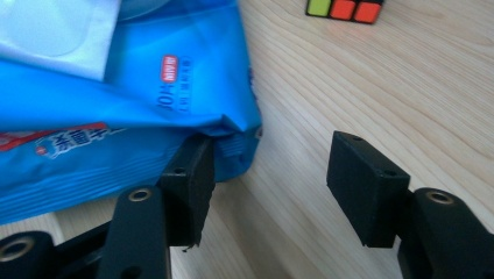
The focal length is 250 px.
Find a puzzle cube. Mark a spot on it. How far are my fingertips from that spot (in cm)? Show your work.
Where the fingertips would meet: pixel (266, 154), depth: about 11.2 cm
Puzzle cube: pixel (348, 12), depth: about 19.5 cm
Ahead = object depth - fingertip depth = 19.5 - 11.2 = 8.3 cm
Right of the fingertips: about 7.0 cm
Down from the fingertips: about -10.5 cm
Distance = sqrt(ahead^2 + right^2 + down^2) = sqrt(8.3^2 + 7.0^2 + (-10.5)^2) = 15.1 cm
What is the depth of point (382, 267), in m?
0.112
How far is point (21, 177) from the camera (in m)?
0.086
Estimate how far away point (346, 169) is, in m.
0.088
